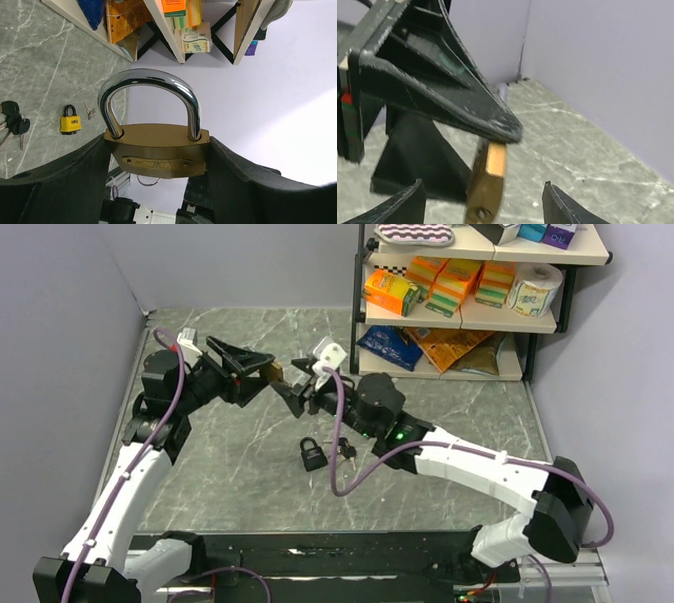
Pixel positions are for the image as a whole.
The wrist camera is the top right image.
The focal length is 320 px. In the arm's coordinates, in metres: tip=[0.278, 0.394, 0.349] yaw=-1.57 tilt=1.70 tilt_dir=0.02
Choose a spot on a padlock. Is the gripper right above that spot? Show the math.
Padlock: pixel (486, 185)
Going straight down, the gripper lands at: (480, 208)
Gap right in the image ≈ 0.002 m
Gap up in the image ≈ 0.006 m
Image right, in the arm's axes = (cos(yaw), sin(yaw)) = (cos(-1.57), sin(-1.57)) = (0.001, -1.000)
Image up, in the arm's axes = (-sin(yaw), cos(yaw)) = (1.000, 0.001)
Move = gap right × image right + gap up × image up = 0.002 × (0.001, -1.000) + 0.006 × (1.000, 0.001) = (0.006, -0.002) m
New position = tip + move = (0.278, 0.394) + (0.006, -0.002) = (0.284, 0.392) m
Distance to move = √(0.006² + (-0.002)²) = 0.006 m
Lined up (within 0.02 m)? 0.006 < 0.02, so yes
